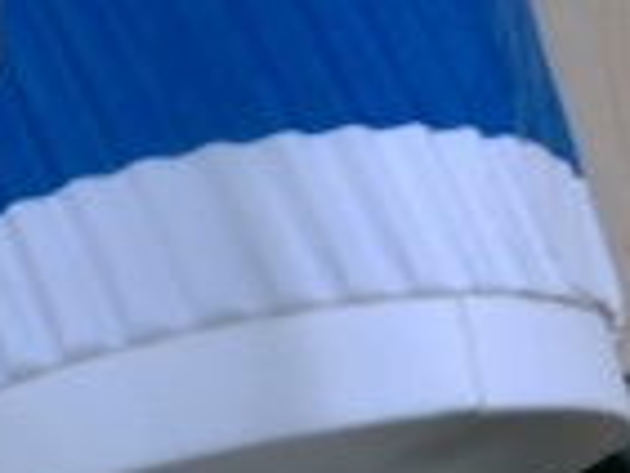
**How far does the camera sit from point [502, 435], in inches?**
2.7 in.

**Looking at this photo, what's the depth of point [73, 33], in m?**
0.059 m.

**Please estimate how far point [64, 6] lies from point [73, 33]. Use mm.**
2 mm.

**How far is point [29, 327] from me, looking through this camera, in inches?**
2.2 in.

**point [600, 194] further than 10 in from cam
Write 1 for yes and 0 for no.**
0

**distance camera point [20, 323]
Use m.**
0.056 m.

